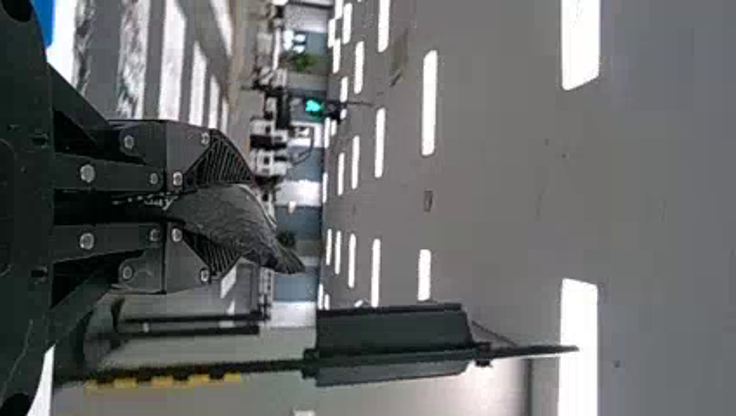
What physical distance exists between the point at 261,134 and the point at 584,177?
25.120ft

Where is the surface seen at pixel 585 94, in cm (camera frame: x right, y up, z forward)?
(125.2, 64.7, 214.8)

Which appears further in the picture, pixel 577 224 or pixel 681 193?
pixel 577 224

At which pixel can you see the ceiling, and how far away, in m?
[667,208], 1.652 m

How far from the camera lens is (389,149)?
618.9cm

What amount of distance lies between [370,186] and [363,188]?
504 millimetres

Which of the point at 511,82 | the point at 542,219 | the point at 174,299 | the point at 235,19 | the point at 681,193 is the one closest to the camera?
the point at 681,193

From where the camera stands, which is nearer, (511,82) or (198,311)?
(511,82)

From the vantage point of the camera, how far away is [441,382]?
2375 mm

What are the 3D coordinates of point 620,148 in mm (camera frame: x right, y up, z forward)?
(1287, 298, 1903)

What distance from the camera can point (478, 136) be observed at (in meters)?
3.39

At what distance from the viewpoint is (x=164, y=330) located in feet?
6.99

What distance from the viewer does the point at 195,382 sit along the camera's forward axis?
2057 millimetres

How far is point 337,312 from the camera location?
5.409ft

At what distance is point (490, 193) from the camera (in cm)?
312.5

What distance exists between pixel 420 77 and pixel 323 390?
401.4 centimetres

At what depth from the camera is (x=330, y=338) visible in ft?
5.17

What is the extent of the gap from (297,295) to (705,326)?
1118.9 cm
